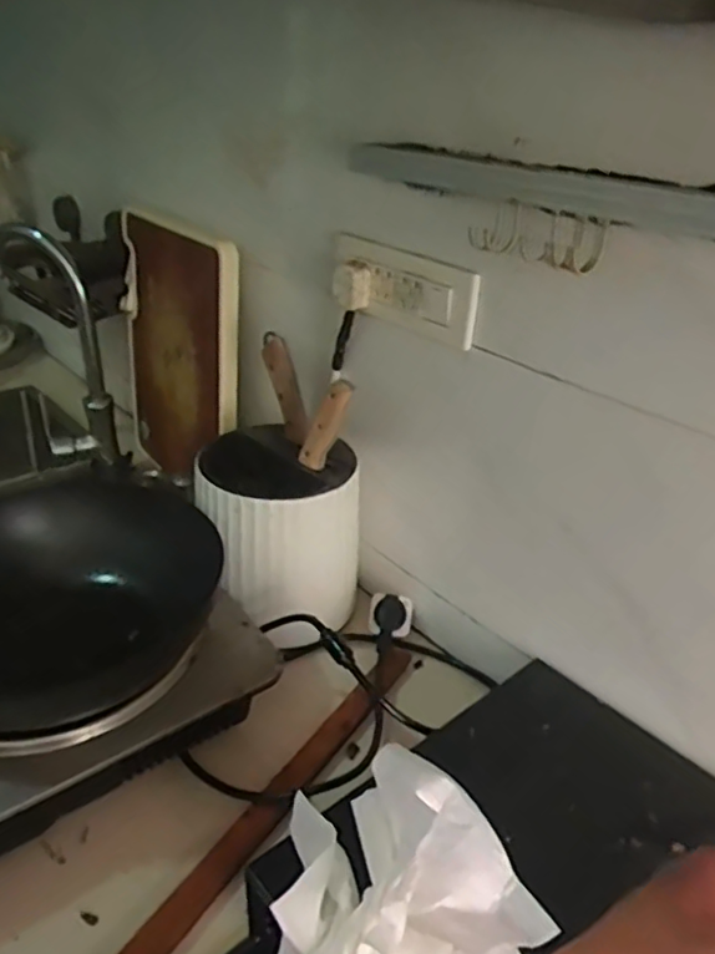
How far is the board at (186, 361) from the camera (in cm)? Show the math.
Opposite edges: (178, 222), (178, 476)
Physical span ≈ 36.8 cm
Span in the image = 476 - 222 = 254 px
Focal length ≈ 720 px
Distance from the camera = focal length · physical span / span in the image = 720 · 36.8 / 254 = 104.3 cm
